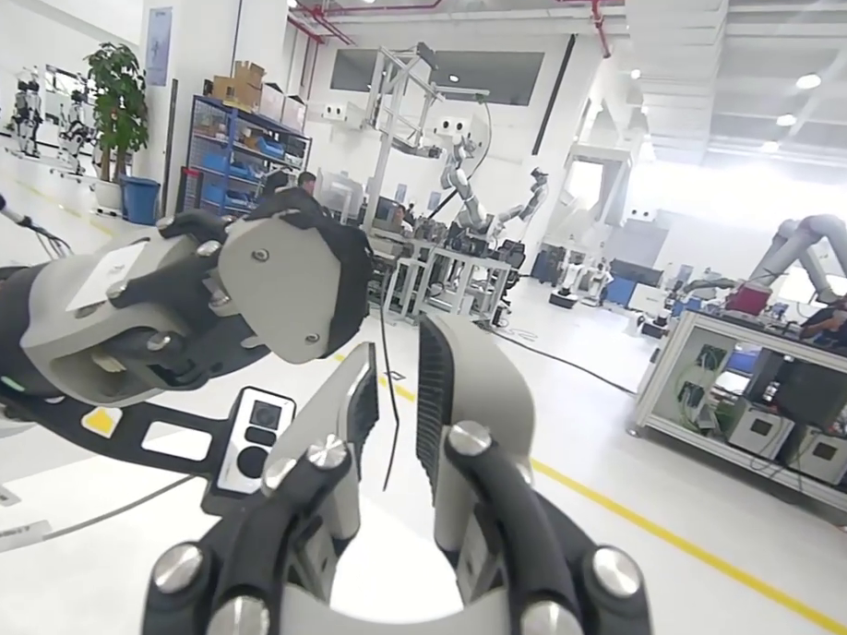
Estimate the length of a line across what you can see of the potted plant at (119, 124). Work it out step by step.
True size ≈ 48.4 cm
Endpoints: (95, 126), (146, 122)
Size in pixels = √((146 − 95)² + (126 − 122)²) = 51 px
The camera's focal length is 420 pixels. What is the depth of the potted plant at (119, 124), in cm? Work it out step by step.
Depth = focal length × true size / size in pixels = 420 × 48.4 / 51 = 398.6 cm
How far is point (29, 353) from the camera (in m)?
0.142
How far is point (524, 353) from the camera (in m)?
4.050
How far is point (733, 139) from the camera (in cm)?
588.8
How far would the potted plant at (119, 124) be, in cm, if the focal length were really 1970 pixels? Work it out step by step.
Depth = focal length × true size / size in pixels = 1970 × 48.4 / 51 = 1869.6 cm
